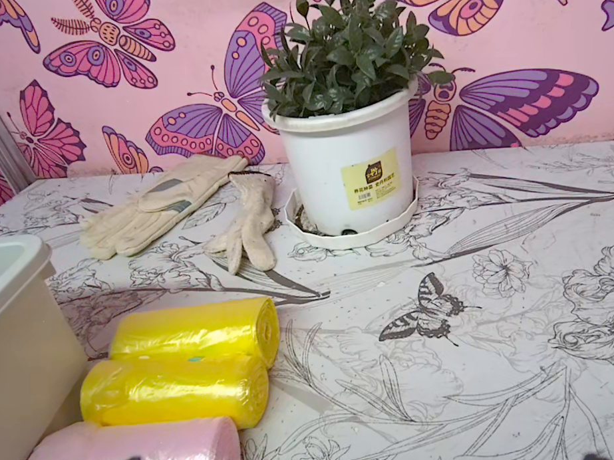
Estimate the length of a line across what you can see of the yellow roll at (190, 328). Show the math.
Physical size ≈ 13.7 cm
Edge pixels: (119, 324), (279, 333)
Size in pixels = √((279 − 119)² + (333 − 324)²) = 160 px
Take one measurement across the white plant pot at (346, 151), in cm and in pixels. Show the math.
Physical size ≈ 12.7 cm
Edge pixels: (293, 174), (410, 157)
Size in pixels = √((410 − 293)² + (174 − 157)²) = 118 px
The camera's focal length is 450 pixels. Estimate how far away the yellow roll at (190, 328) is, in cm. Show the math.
Distance from the camera = focal length × physical size / size in pixels = 450 × 13.7 / 160 = 38.5 cm
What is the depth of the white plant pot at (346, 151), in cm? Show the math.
Distance from the camera = focal length × physical size / size in pixels = 450 × 12.7 / 118 = 48.4 cm
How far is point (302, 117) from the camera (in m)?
0.433
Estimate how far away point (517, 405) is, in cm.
31.8
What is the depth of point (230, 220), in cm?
59.2
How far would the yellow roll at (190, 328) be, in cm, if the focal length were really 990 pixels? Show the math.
Distance from the camera = focal length × physical size / size in pixels = 990 × 13.7 / 160 = 84.8 cm
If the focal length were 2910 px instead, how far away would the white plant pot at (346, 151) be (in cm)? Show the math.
Distance from the camera = focal length × physical size / size in pixels = 2910 × 12.7 / 118 = 313.2 cm
